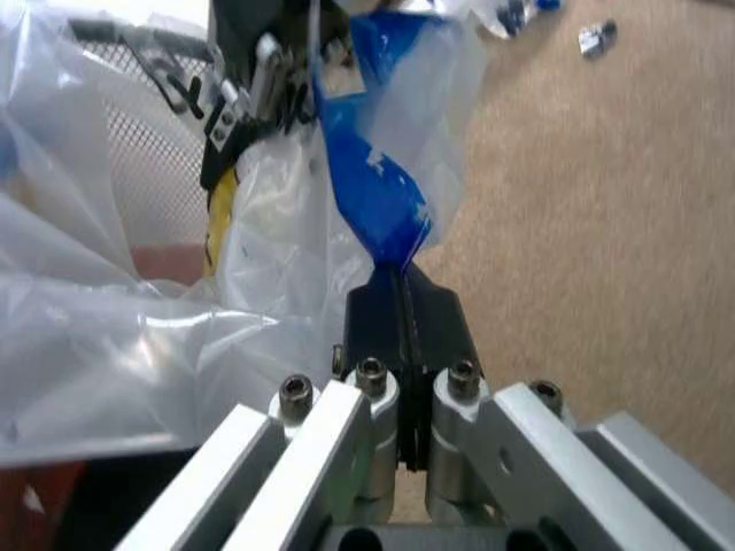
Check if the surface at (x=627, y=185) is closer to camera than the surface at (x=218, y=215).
no
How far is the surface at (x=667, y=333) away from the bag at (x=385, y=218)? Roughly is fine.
37 cm
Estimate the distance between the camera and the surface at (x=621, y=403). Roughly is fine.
35 cm
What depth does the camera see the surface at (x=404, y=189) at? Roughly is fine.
13 cm
